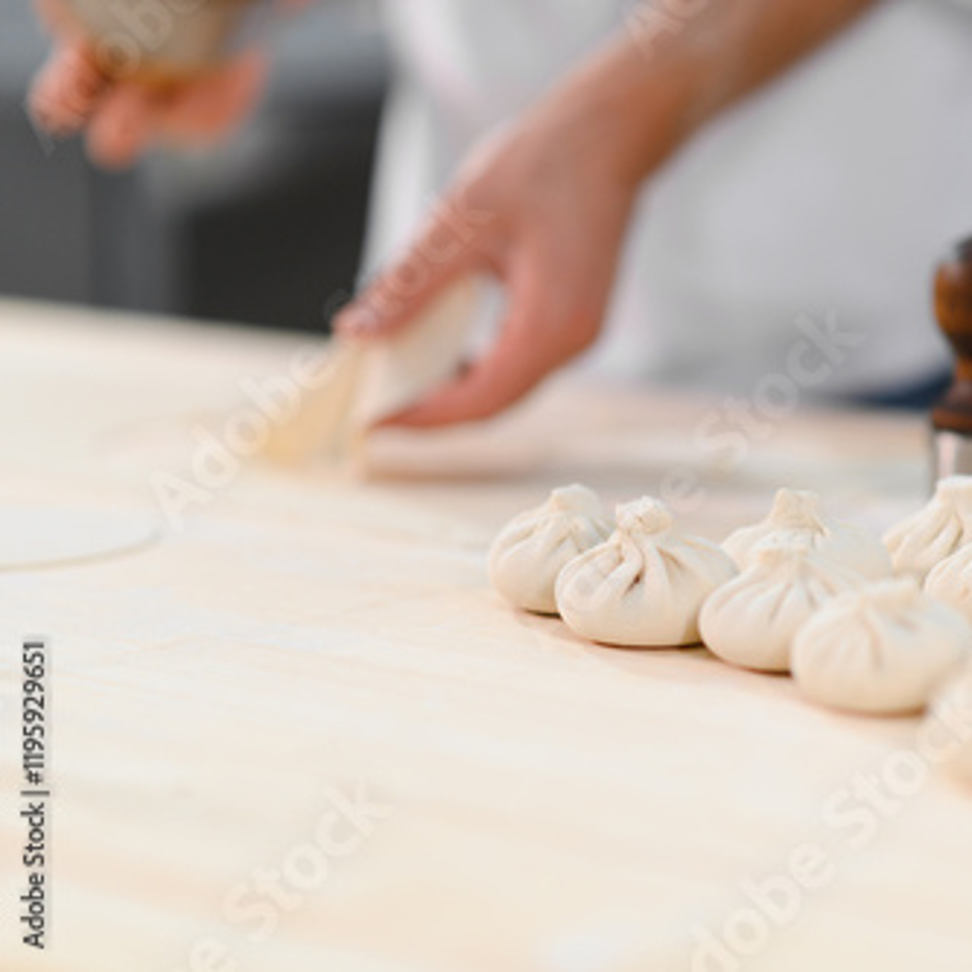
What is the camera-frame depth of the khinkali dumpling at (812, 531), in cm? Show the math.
Edge pixels: (721, 546), (890, 563)
Physical size across the line of sight ~ 4.7 cm
Apparent size = sqrt((890 - 721)**2 + (563 - 546)**2) = 170 px
Focal length ~ 3530 px
Distance = focal length * physical size / apparent size = 3530 * 4.7 / 170 = 97.6 cm
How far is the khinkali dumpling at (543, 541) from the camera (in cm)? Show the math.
Edge pixels: (586, 486), (507, 603)
Physical size across the line of sight ~ 3.9 cm
Apparent size = sqrt((586 - 507)**2 + (603 - 486)**2) = 141 px
Distance = focal length * physical size / apparent size = 3530 * 3.9 / 141 = 97.6 cm
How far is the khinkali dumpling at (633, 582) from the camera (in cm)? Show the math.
Edge pixels: (670, 511), (572, 633)
Physical size across the line of sight ~ 4.2 cm
Apparent size = sqrt((670 - 572)**2 + (633 - 511)**2) = 156 px
Distance = focal length * physical size / apparent size = 3530 * 4.2 / 156 = 95.0 cm
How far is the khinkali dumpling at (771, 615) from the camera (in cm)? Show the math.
Edge pixels: (818, 551), (723, 661)
Physical size across the line of sight ~ 3.8 cm
Apparent size = sqrt((818 - 723)**2 + (661 - 551)**2) = 145 px
Distance = focal length * physical size / apparent size = 3530 * 3.8 / 145 = 92.5 cm
